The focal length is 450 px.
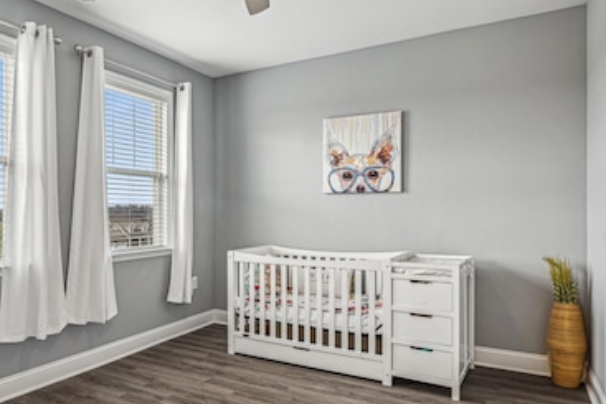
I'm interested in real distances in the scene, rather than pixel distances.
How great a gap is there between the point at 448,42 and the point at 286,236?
210cm

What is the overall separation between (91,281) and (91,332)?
420mm

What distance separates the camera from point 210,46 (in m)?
3.84

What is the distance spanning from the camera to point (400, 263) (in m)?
3.20

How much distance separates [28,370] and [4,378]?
0.17 metres

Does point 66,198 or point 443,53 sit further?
point 443,53

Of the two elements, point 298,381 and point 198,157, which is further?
point 198,157

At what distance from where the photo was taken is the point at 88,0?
2.84 meters

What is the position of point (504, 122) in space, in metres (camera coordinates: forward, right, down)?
(3.67, 1.43, -0.58)

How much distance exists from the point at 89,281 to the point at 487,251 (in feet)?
9.67

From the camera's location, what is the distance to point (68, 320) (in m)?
2.86

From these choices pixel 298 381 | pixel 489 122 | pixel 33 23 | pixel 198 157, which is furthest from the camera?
pixel 198 157

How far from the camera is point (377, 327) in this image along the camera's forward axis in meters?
3.23

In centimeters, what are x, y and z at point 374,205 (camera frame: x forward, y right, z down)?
(401, 56, 3)

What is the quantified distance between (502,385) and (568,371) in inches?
15.2

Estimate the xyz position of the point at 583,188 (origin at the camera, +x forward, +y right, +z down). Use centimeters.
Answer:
(348, 186, -8)

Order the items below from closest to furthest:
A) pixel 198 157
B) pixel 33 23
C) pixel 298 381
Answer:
pixel 33 23 < pixel 298 381 < pixel 198 157

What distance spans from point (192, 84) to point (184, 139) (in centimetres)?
65

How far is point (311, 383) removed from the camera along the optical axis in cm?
312

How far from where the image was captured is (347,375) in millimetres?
3282

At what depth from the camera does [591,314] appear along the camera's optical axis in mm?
3218

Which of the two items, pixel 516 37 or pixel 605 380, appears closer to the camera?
pixel 605 380

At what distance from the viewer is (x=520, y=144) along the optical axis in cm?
363
